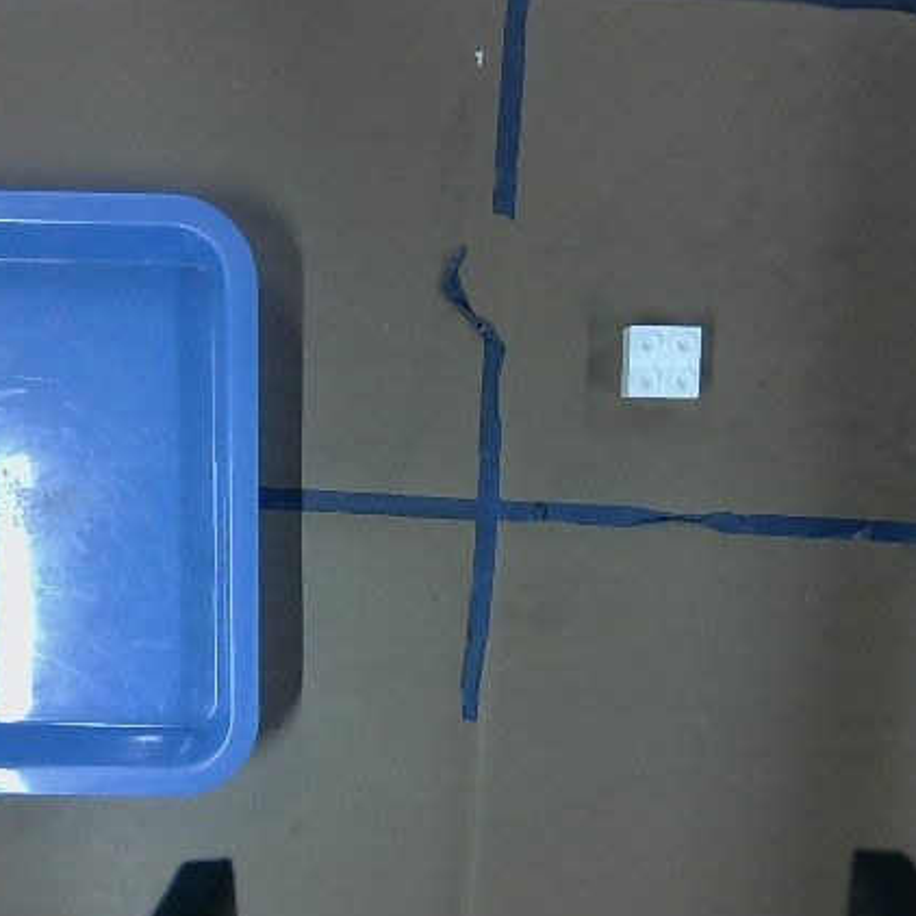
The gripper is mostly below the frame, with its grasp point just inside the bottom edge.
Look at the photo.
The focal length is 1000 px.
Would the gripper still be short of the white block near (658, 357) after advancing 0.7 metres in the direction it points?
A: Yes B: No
B
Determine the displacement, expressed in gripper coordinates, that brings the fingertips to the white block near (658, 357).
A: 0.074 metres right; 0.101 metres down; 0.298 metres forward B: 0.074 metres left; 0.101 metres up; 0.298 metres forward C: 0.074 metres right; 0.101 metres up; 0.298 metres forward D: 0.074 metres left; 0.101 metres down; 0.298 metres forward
C
